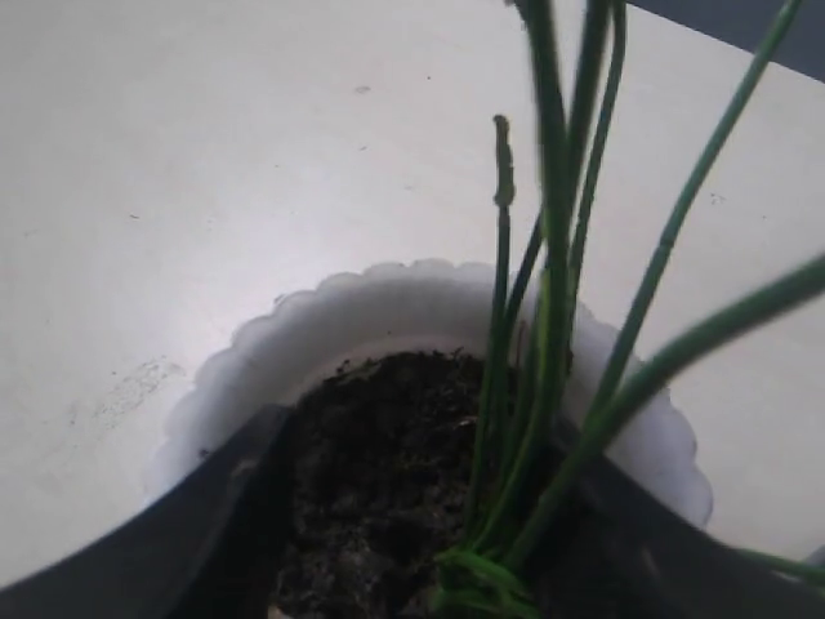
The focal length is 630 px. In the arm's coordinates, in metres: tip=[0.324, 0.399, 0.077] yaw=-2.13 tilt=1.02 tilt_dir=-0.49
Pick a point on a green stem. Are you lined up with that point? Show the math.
Green stem: at (737, 102)
Going straight down, the gripper lands at: (423, 521)
Offset right in the image: about 0.161 m
Offset up in the image: about 0.228 m
Image right, in the arm's axes = (cos(yaw), sin(yaw)) = (cos(-2.13), sin(-2.13)) = (-0.531, -0.848)
Image up, in the arm's axes = (-sin(yaw), cos(yaw)) = (0.848, -0.531)
Move = offset right * image right + offset up * image up = 0.161 * (-0.531, -0.848) + 0.228 * (0.848, -0.531) = (0.108, -0.258) m
New position = tip + move = (0.324, 0.399) + (0.108, -0.258) = (0.432, 0.141) m
Distance to move = sqrt(0.108^2 + (-0.258)^2) = 0.280 m
Lined up (within 0.02 m)? 0.280 >= 0.02, so no
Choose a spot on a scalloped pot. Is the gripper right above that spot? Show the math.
Scalloped pot: at (322, 338)
Going straight down, the gripper lands at: (423, 521)
Offset right in the image: about -0.027 m
Offset up in the image: about 0.047 m
Image right, in the arm's axes = (cos(yaw), sin(yaw)) = (cos(-2.13), sin(-2.13)) = (-0.531, -0.848)
Image up, in the arm's axes = (-sin(yaw), cos(yaw)) = (0.848, -0.531)
Move = offset right * image right + offset up * image up = -0.027 * (-0.531, -0.848) + 0.047 * (0.848, -0.531) = (0.054, -0.002) m
New position = tip + move = (0.324, 0.399) + (0.054, -0.002) = (0.378, 0.397) m
Distance to move = sqrt(0.054^2 + (-0.002)^2) = 0.054 m
Lined up (within 0.02 m)? 0.054 >= 0.02, so no
